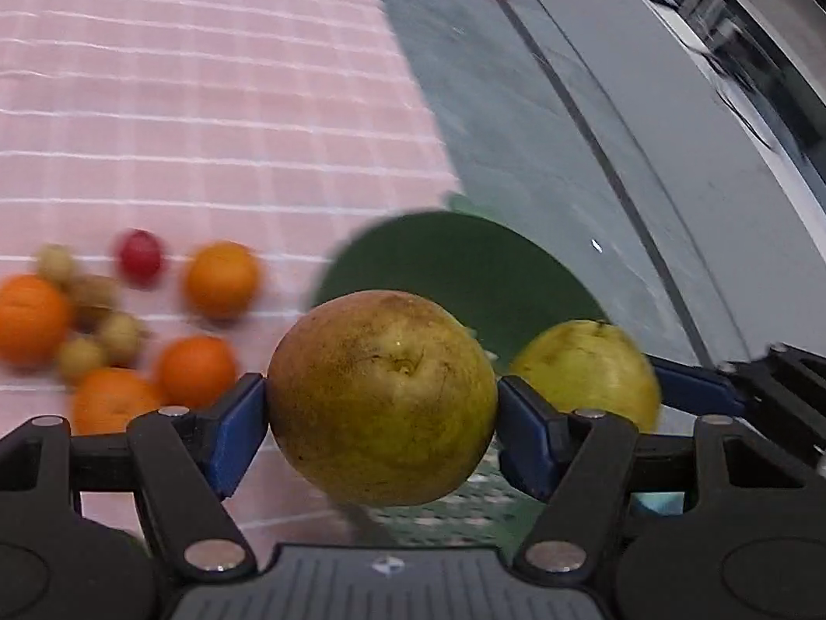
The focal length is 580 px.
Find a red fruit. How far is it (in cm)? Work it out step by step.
Pixel: (140, 257)
Edges: (140, 229), (140, 288)
Size in pixels = 288 - 229 = 59 px
Real size ~ 3.1 cm
Distance = focal length * real size / size in pixels = 580 * 3.1 / 59 = 30.5 cm
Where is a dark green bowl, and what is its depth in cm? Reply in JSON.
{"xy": [463, 267], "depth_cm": 33.2}
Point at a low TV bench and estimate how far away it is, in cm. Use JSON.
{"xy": [656, 106], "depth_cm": 152.0}
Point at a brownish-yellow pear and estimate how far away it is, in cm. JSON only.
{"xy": [383, 376], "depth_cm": 11.0}
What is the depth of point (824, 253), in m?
1.08
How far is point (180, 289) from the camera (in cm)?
31.1
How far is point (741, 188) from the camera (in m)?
1.27
